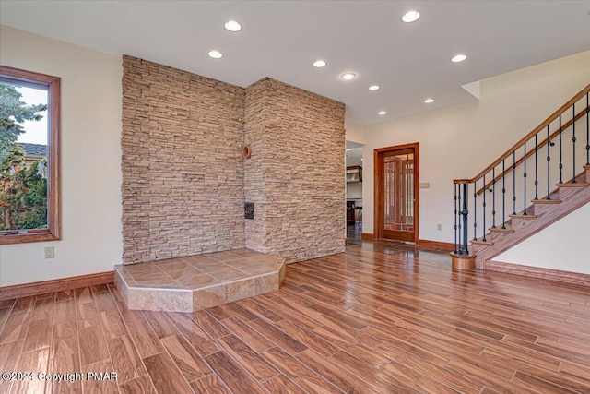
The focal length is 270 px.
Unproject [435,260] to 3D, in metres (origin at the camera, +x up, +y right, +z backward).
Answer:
(-1.02, 2.26, -4.33)

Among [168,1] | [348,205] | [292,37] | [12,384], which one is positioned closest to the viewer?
[12,384]

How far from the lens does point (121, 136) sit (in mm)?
3268

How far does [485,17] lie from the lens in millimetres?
2549

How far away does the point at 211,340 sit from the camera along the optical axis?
6.48 ft

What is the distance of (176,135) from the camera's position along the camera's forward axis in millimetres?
3613

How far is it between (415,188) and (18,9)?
20.6 ft

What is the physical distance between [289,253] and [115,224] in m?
2.31

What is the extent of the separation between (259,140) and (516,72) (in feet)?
14.2

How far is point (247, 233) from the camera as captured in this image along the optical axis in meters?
4.24

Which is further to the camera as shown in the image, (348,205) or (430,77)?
(348,205)

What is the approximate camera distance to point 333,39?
290 cm

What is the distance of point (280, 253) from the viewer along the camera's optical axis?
4.02 metres

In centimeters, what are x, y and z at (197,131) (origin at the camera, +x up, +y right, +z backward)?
(92, -137, -380)

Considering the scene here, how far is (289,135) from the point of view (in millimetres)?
4098

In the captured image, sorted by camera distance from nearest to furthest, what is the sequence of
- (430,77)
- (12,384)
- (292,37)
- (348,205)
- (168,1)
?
(12,384), (168,1), (292,37), (430,77), (348,205)

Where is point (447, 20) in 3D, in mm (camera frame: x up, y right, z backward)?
(1689, 1463, -2586)

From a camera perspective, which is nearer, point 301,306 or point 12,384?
point 12,384

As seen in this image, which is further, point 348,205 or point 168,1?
point 348,205

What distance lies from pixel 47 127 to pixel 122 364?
107 inches

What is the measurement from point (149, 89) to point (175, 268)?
226 centimetres

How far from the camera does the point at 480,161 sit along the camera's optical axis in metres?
4.88

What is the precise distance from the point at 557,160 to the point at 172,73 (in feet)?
18.5
